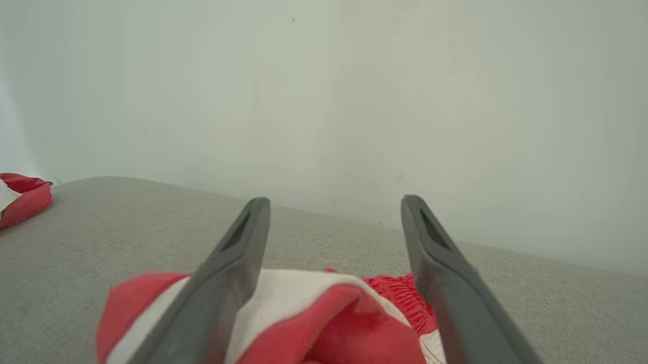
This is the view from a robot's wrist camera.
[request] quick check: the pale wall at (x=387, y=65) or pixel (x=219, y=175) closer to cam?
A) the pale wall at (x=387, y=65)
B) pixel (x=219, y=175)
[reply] A
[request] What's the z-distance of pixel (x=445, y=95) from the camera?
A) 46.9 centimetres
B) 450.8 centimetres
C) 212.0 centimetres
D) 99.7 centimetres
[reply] A
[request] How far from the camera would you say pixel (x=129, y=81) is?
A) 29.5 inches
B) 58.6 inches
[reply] A
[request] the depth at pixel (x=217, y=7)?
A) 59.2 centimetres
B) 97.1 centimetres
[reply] A
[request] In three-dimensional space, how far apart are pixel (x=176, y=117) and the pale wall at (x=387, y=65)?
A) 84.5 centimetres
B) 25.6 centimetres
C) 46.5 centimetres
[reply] C
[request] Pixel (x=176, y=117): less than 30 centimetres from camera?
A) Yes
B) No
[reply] B
